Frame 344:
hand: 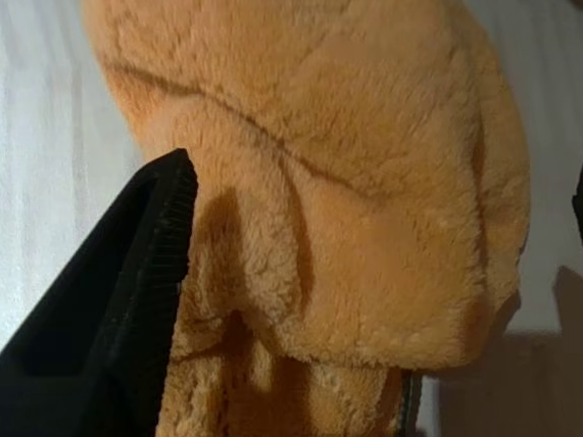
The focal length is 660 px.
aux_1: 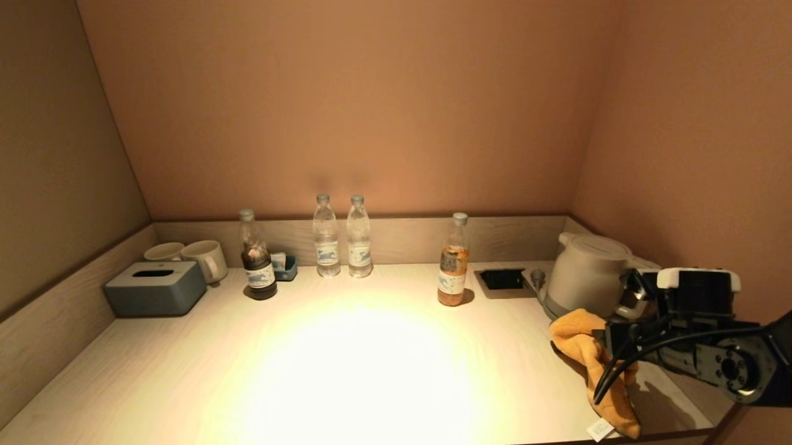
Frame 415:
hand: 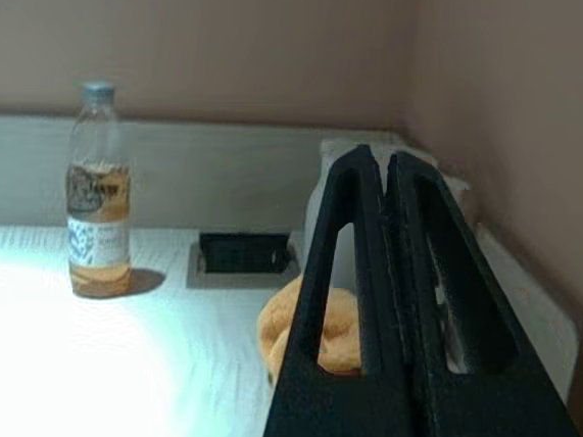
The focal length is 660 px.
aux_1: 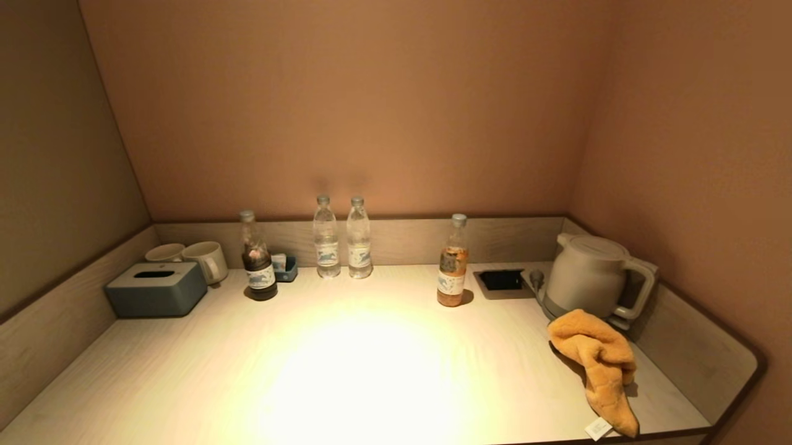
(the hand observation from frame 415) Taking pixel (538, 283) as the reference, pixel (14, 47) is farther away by 13.9 inches.
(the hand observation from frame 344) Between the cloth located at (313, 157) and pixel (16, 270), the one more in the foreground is the cloth located at (313, 157).
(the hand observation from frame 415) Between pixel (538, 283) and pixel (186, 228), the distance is 21.6 inches.
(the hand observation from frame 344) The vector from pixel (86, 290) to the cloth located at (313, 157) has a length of 2.6 inches.
